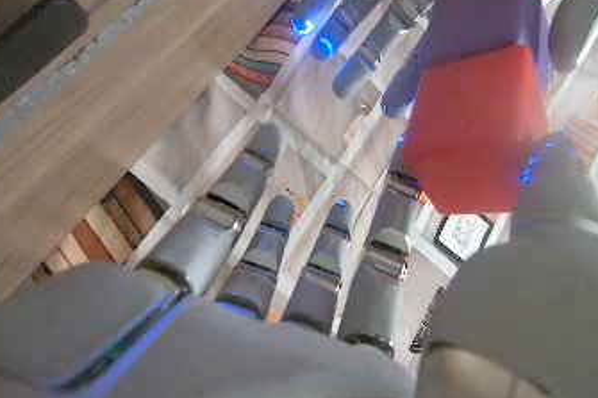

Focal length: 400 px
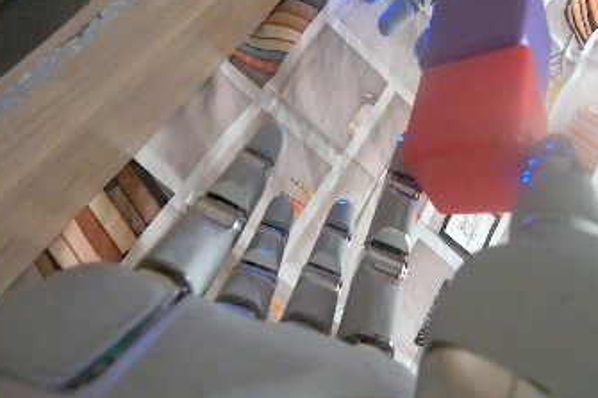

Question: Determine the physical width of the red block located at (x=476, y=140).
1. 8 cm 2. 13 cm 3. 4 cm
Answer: 3

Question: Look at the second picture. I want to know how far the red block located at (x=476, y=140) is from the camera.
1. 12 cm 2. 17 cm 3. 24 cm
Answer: 1

